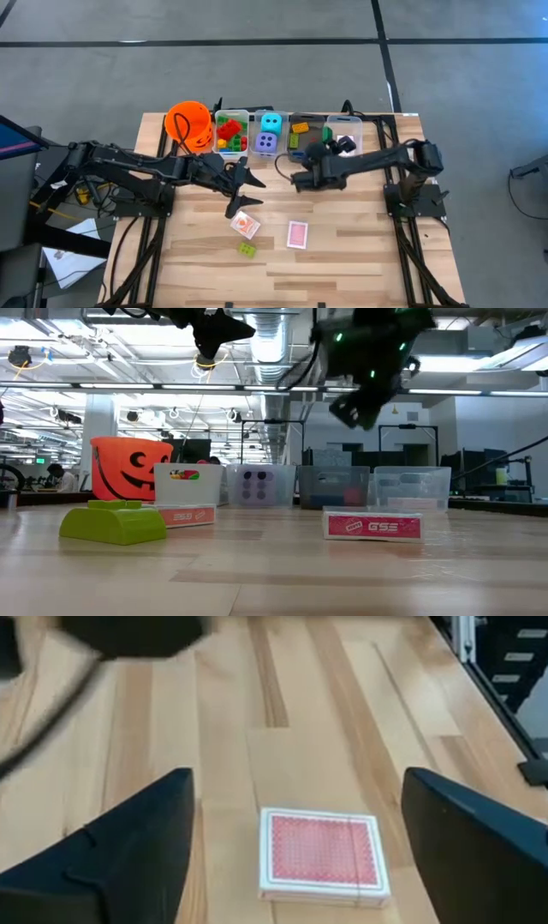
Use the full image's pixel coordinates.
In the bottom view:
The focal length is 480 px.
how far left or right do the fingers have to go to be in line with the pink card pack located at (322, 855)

Should be 3.2 cm to the right.

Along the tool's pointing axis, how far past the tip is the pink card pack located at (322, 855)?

Roughly 19.3 cm.

